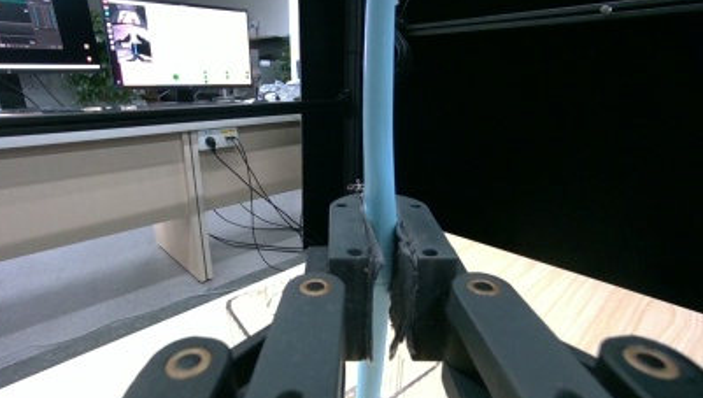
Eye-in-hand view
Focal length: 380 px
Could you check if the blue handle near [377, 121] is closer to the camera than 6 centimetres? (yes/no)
no
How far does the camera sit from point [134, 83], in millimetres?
It's about 1596 millimetres away.
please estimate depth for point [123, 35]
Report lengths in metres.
Point [123, 35] sits about 1.523 metres away.
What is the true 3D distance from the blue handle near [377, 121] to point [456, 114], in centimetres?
Around 120.0 centimetres, point to point.
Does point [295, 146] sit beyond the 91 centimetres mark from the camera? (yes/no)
yes
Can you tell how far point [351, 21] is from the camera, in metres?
1.268 metres.
